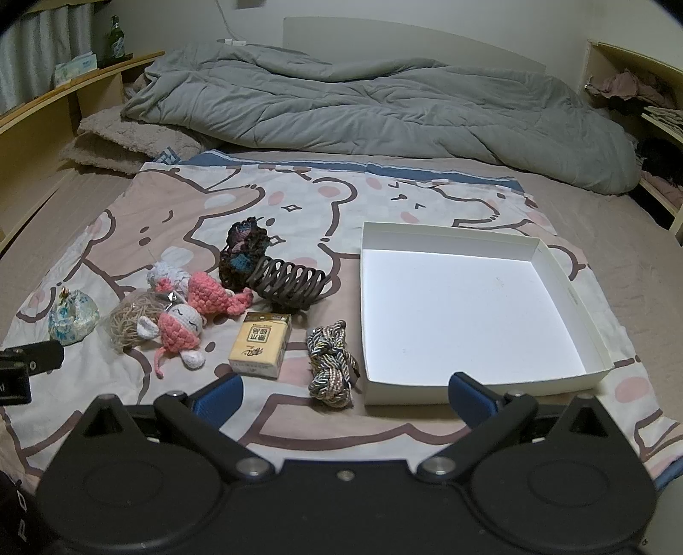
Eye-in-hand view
is the spot at [556, 365] more distant from the lens than the spot at [181, 139]
=> No
Need depth of the white box at [572, 295] from the camera. I need it in m.
=> 0.390 metres
Tell me if the spot at [197, 124] is nearer to the camera than 0.5 metres.
=> No
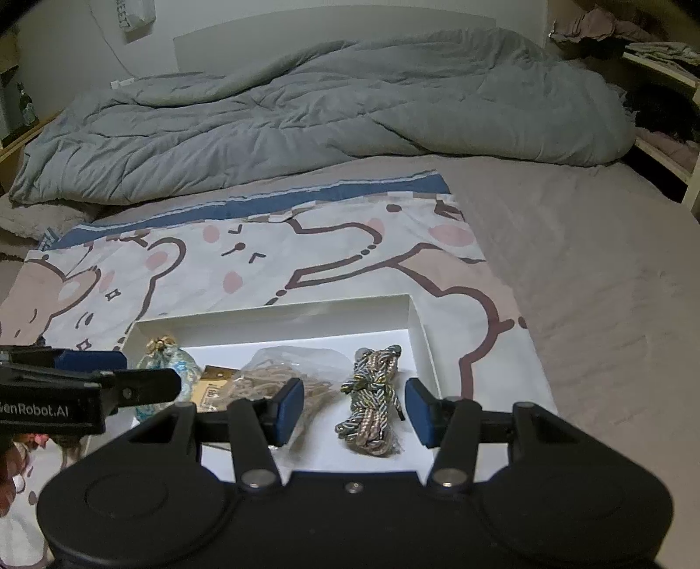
is the white shallow box at [271, 317] more distant from the lens than the spot at [438, 264]
=> No
Need depth of the spot at [149, 247] from the camera. I need it in m.
=> 0.484 metres
Tell me if the blue floral pouch at [173, 360] is nearer to the camera than 0.2 metres.
=> No
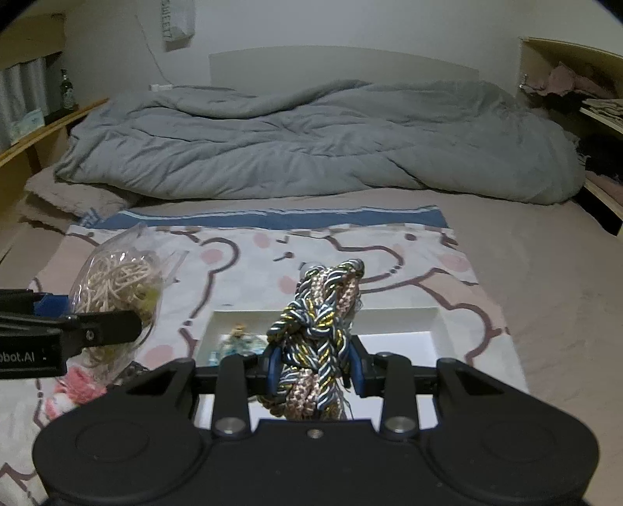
is the bunched duvet at [312, 144] more distant from the lens than the spot at [237, 281]
=> Yes
Need depth of the bed at [525, 272] from the camera. I need it in m.
=> 0.508 metres
Tell me if the spot at [142, 284] is nearer to the camera than 0.24 metres.
=> Yes
